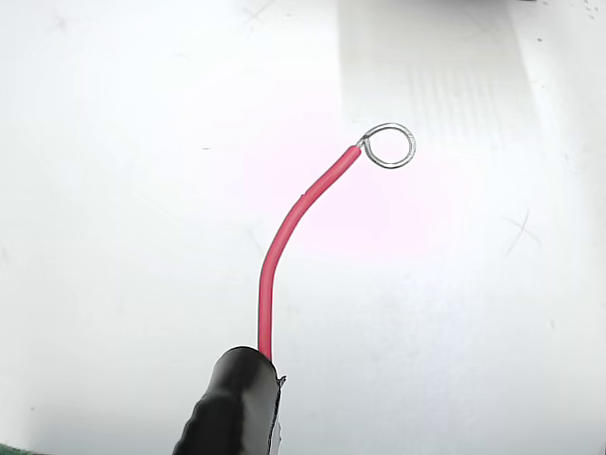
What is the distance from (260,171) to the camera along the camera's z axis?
0.867 feet

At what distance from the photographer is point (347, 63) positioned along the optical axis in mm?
289

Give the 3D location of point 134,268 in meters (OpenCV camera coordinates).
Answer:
(-0.072, 0.015, 0.245)

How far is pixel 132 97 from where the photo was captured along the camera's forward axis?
0.280 metres

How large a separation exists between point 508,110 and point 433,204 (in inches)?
2.48

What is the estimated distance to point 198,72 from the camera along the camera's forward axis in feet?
0.940

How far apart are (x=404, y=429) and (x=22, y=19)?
0.283 meters

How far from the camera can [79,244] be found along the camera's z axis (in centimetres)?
24.9

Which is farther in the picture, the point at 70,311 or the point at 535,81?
the point at 535,81

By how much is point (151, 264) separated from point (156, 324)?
0.080ft

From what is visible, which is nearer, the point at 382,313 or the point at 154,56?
the point at 382,313

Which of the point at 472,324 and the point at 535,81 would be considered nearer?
the point at 472,324

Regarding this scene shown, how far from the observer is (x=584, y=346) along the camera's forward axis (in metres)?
0.234

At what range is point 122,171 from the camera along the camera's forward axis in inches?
10.37

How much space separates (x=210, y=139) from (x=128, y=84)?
53mm

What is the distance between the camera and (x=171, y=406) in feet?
0.728

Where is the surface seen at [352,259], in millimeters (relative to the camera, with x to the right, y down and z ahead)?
(12, 11, 249)

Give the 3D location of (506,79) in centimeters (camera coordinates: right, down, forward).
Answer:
(8.7, -7.1, 28.9)

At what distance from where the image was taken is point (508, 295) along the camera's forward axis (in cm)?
24.3

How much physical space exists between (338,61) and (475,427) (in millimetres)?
171

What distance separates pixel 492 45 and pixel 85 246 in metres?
0.209
